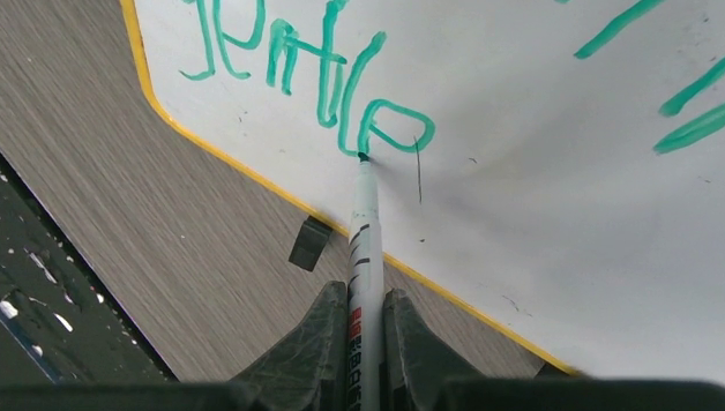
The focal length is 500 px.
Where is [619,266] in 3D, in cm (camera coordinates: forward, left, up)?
(15.5, -8.2, -1.9)

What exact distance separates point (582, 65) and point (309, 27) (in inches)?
2.93

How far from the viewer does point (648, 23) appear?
98mm

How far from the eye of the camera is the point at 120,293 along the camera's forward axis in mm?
283

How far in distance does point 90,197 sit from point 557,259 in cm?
23.8

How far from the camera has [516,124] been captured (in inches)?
5.26

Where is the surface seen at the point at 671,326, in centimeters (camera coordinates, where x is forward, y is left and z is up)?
(16.5, -10.6, -4.1)

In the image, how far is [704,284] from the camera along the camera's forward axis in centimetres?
14.2

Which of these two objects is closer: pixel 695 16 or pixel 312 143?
pixel 695 16

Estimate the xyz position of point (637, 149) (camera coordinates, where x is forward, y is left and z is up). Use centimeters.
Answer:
(12.0, -6.7, 1.4)

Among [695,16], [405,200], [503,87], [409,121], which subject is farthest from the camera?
[405,200]

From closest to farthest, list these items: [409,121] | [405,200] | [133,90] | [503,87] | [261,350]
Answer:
[503,87] < [409,121] < [405,200] < [133,90] < [261,350]

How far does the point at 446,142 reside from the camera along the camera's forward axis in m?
0.153

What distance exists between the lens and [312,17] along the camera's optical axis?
0.142m

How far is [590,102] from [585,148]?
15mm

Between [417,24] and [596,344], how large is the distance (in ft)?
0.489

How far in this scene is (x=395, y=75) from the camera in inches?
5.62

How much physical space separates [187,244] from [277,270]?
51 millimetres

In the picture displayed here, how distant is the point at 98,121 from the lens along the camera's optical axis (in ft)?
0.863

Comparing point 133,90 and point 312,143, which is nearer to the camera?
point 312,143

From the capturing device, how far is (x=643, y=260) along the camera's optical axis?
0.147 metres

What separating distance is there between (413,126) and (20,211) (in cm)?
24.0

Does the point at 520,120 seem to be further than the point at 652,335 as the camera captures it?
No
